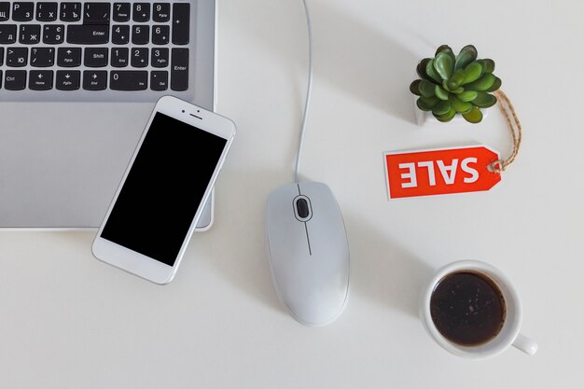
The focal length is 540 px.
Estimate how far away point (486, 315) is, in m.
0.51
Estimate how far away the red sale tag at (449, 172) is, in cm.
59.1
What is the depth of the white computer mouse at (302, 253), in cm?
54.2
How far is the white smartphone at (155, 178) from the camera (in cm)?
54.6
